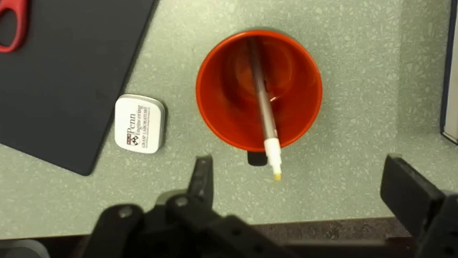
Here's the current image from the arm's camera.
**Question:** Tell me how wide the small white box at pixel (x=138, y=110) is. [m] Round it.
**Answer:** approximately 0.05m

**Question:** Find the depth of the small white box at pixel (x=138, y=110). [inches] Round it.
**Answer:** approximately 13in

